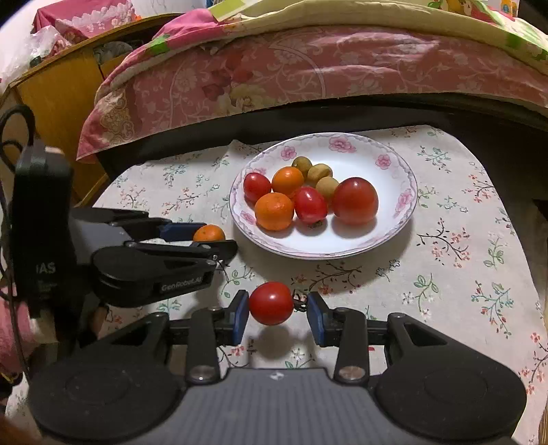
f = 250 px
Query: How much further from the camera does the surface at (169, 149) appear to be than the surface at (414, 272)?
Result: ~20.8 cm.
Query: The surface at (349, 347) or the surface at (171, 171): which one is farther away from the camera?
Result: The surface at (171, 171).
Query: How far are the surface at (169, 149) and the surface at (201, 202) from each other?
Result: ~18.4 cm.
Query: How far away from the viewer does the surface at (233, 212) sit?
Result: ~23.3 cm.
Query: Using depth, how far is the surface at (233, 212) from the surface at (414, 272)?
Result: ~17.0 cm.
Query: distance from the surface at (291, 46) to the surface at (349, 347)?
Result: ~34.9 cm.
Query: Tell me the distance from the viewpoint to the surface at (201, 202).
Result: ~29.4 cm.
